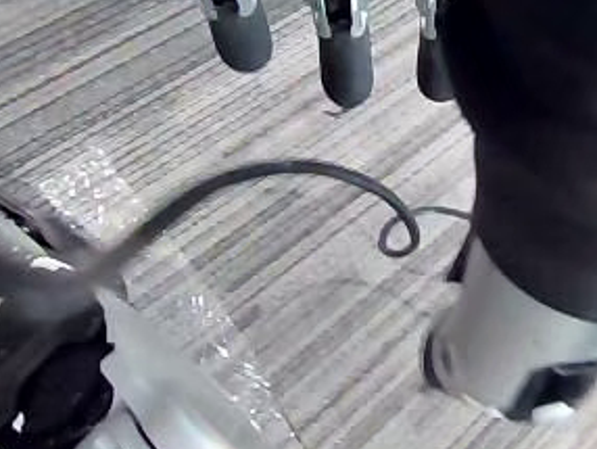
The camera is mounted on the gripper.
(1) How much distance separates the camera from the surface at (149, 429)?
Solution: approximately 14.5 inches
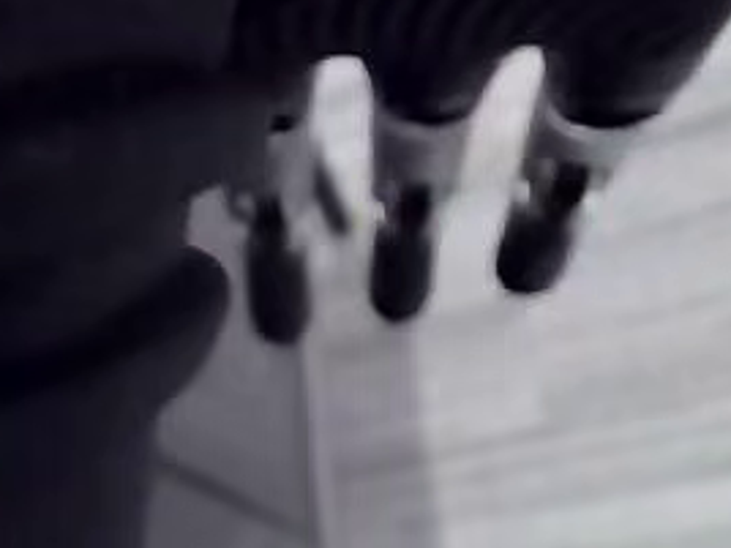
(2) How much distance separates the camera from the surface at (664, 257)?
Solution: approximately 25.3 inches
